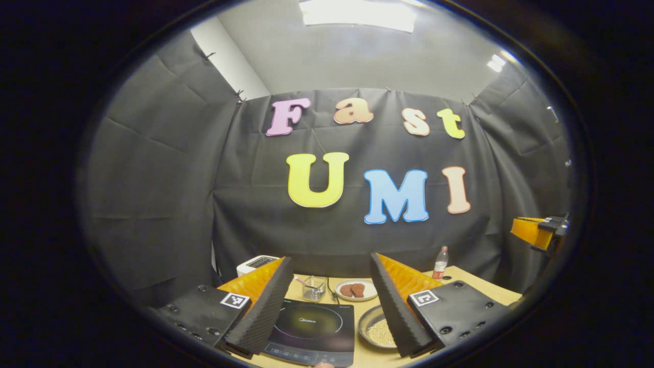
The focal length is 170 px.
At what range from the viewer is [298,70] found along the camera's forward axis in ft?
6.774

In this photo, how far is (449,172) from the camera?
33.41 inches

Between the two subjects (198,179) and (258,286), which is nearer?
(258,286)

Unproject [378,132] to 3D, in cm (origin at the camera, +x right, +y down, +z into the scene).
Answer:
(33.3, -39.5, 96.5)

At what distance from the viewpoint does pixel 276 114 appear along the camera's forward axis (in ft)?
3.649

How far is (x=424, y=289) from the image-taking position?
2.82 inches

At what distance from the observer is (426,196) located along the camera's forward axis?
0.836m

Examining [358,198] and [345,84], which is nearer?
[358,198]

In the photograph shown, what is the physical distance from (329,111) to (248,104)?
79.7cm

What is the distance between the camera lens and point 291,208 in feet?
2.914

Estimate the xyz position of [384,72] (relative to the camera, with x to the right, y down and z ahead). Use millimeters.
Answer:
(906, -2053, 1863)

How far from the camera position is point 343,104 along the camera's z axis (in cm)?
107.9

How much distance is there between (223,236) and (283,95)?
135.6 cm

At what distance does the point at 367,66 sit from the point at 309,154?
223.9 cm

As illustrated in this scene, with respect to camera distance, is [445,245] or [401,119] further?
[401,119]

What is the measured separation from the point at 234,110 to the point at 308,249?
145.2 centimetres

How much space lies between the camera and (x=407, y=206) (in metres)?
0.842
